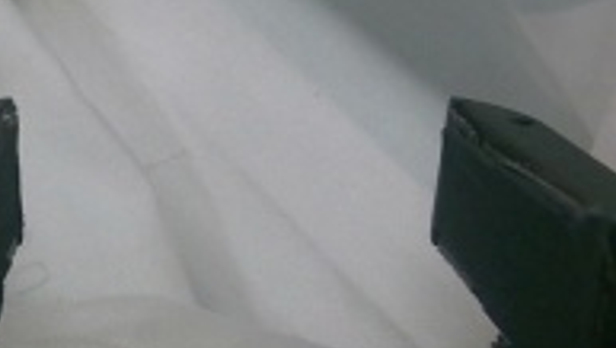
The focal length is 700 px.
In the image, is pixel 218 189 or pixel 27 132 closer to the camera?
pixel 27 132

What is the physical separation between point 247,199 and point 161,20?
0.230 feet

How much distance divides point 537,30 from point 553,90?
2.0cm

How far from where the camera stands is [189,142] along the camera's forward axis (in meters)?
0.206

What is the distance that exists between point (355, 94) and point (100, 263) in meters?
0.094

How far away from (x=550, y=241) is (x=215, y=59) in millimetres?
154

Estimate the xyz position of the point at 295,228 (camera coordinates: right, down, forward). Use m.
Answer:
(-0.004, 0.015, 0.197)

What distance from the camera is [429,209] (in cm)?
20.1

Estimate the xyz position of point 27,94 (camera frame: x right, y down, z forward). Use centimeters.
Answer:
(-7.4, -2.1, 17.4)

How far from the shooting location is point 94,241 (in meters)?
0.167

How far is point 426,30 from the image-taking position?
0.736ft

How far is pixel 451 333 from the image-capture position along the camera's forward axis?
0.185 metres

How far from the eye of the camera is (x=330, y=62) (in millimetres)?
220

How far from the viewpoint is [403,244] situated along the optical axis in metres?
0.197

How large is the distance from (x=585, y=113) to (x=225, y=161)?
95mm

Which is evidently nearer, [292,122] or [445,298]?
[445,298]

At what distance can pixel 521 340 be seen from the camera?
89mm

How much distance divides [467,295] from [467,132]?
10.1 centimetres

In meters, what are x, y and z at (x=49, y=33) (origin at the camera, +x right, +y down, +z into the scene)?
(-0.087, -0.047, 0.220)

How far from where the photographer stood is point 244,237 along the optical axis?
0.638 ft

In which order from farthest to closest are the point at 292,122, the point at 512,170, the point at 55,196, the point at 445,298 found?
the point at 292,122
the point at 445,298
the point at 55,196
the point at 512,170

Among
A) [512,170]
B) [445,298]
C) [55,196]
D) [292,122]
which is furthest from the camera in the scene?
[292,122]

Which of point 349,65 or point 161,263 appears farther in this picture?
point 349,65
